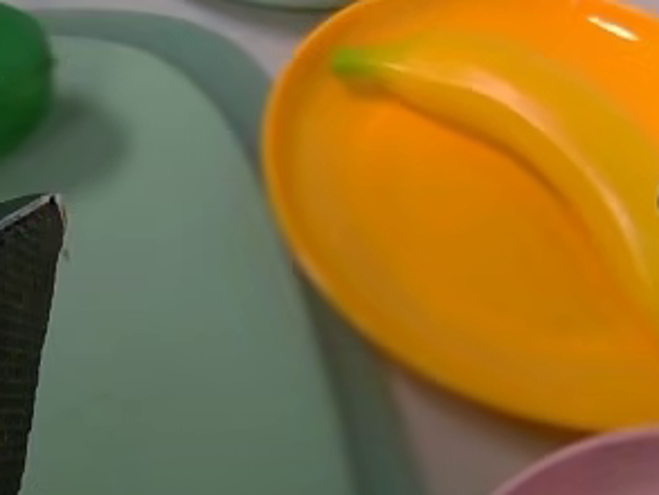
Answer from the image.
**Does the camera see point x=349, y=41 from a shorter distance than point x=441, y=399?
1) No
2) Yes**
1

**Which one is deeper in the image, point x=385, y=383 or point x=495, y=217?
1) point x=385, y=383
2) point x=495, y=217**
2

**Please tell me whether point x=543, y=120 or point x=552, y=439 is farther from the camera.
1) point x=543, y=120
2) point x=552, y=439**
1

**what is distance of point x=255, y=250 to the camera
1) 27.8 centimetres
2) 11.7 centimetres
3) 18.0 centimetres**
1

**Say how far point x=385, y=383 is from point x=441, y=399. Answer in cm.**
1.6 centimetres

